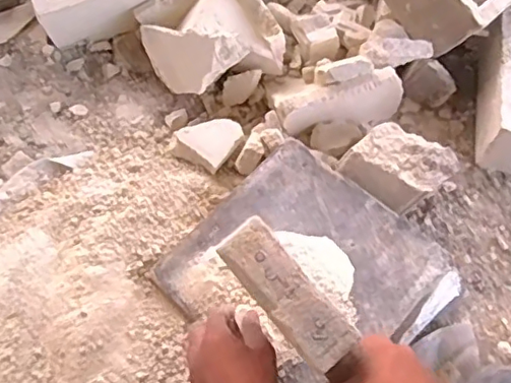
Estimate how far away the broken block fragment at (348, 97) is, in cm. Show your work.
Opposite edges: (281, 120), (403, 90)
Real span ≈ 17.1 cm
Apparent span = sqrt((403 - 281)^2 + (120 - 90)^2) = 126 px
Focal length ≈ 600 px
Depth = focal length * real span / apparent span = 600 * 17.1 / 126 = 81.4 cm
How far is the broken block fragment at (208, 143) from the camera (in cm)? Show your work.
Opposite edges: (172, 138), (244, 138)
Real span ≈ 9.4 cm
Apparent span = 244 - 172 = 72 px
Depth = focal length * real span / apparent span = 600 * 9.4 / 72 = 78.3 cm
